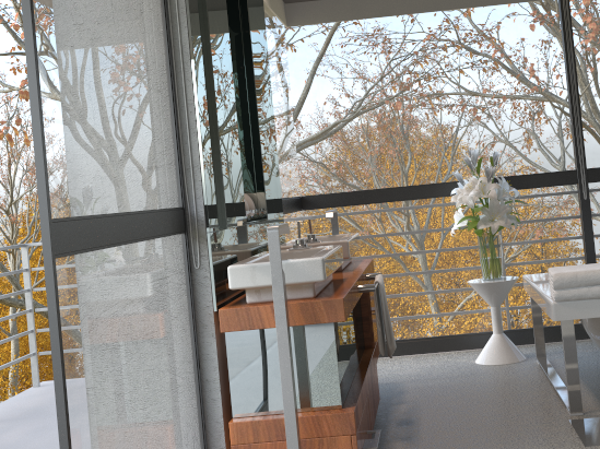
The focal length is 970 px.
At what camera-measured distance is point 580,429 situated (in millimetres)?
4016

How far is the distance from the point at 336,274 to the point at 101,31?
6.36 feet

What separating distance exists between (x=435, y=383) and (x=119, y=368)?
5.54 ft

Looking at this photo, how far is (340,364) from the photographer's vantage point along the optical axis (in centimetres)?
361

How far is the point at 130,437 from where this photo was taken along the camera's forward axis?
4.58 meters

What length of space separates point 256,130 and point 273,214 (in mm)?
455

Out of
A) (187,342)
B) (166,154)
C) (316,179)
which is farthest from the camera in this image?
(316,179)

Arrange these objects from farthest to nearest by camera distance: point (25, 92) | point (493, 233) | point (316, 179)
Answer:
1. point (316, 179)
2. point (25, 92)
3. point (493, 233)

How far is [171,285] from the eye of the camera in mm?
4694

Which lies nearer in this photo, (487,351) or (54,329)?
(54,329)

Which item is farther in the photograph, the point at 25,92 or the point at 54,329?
the point at 25,92

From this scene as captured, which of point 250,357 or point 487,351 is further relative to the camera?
point 487,351

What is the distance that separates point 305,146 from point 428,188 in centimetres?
1297

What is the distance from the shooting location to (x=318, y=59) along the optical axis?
61.4 feet

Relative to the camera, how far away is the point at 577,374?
13.9 ft

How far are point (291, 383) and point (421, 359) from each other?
9.28 feet

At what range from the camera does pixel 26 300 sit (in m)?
6.62

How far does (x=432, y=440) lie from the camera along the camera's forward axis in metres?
4.13

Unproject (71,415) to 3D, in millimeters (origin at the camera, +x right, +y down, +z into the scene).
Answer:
(-1214, 1018, 5397)

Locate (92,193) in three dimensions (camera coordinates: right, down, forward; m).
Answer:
(-1.02, -0.16, 4.90)

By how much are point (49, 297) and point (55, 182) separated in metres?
0.78

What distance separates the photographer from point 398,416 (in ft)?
15.2

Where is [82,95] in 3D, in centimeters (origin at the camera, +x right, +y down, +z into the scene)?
(-109, -65, 496)
